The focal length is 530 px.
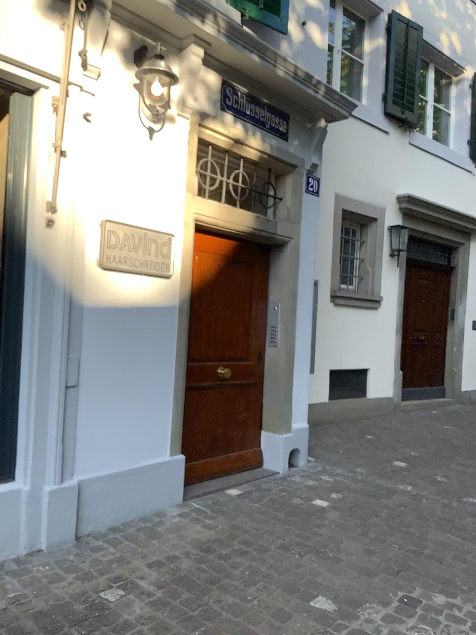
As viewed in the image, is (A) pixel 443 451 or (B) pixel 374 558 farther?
(A) pixel 443 451

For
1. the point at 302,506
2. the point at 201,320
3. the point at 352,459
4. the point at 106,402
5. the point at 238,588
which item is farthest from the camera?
the point at 352,459

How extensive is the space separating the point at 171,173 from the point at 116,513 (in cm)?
211

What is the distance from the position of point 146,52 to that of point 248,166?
131cm

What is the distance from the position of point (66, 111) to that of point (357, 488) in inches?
119

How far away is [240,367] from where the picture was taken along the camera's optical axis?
4.26 meters

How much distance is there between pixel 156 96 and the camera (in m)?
3.28

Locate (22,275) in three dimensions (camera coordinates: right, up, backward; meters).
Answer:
(-1.09, 0.18, -2.68)

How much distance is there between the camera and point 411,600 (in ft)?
7.64

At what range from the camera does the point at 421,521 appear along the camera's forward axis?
3209 millimetres

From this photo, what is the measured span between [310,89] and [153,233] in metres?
1.82

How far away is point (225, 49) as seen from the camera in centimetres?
352

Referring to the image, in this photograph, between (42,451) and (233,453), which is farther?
(233,453)

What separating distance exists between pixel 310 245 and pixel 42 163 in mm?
2431

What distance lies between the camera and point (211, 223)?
3.88 metres

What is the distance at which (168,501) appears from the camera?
11.1 ft

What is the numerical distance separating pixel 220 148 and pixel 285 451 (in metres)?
2.41

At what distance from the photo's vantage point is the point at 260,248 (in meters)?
4.36

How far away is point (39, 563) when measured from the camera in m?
2.57

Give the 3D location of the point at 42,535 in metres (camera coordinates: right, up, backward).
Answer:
(-1.01, -1.16, -2.74)

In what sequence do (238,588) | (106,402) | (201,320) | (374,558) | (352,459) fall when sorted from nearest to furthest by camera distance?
(238,588)
(374,558)
(106,402)
(201,320)
(352,459)

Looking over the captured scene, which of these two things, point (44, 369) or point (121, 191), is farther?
point (121, 191)

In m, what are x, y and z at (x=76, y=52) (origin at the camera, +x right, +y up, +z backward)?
(-0.86, 1.39, -2.85)
